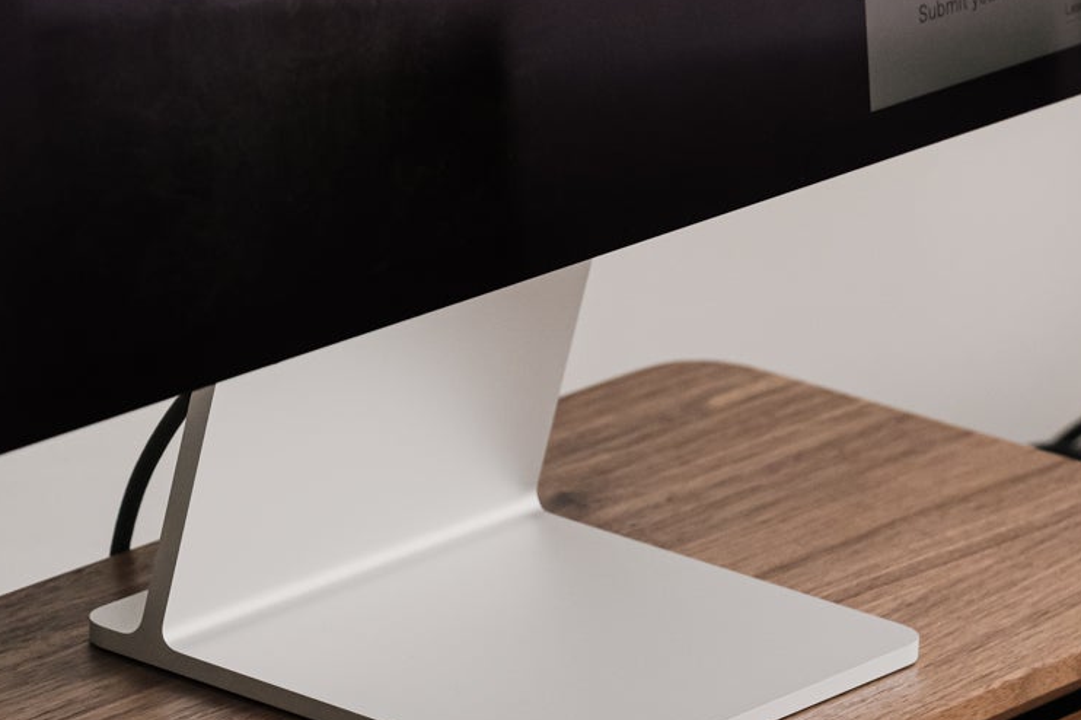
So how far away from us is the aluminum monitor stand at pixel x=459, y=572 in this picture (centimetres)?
Somewhere near 146.8 cm.

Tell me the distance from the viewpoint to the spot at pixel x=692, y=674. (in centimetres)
The spot at pixel x=692, y=674 sits about 141.2 cm away.

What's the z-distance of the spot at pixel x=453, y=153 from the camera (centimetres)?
136.7 cm.

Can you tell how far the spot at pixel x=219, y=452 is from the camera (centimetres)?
Approximately 139.3 cm.

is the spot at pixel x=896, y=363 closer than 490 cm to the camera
Yep

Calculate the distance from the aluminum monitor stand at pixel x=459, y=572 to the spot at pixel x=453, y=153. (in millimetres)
It comes to 149 mm.

